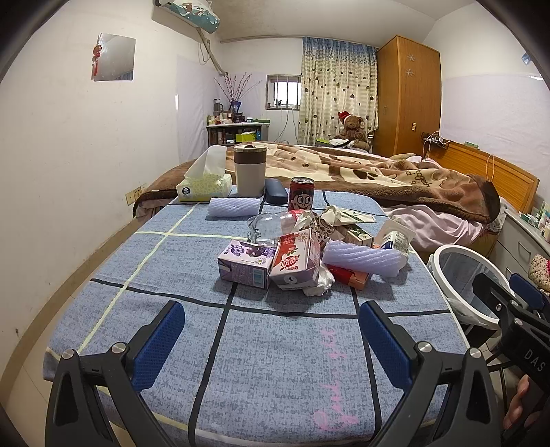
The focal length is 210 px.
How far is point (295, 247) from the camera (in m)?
0.27
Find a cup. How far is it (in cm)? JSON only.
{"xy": [249, 157], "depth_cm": 49.1}
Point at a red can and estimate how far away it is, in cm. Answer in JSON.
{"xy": [302, 186], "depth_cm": 40.5}
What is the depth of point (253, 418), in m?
0.13
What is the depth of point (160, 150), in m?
1.56
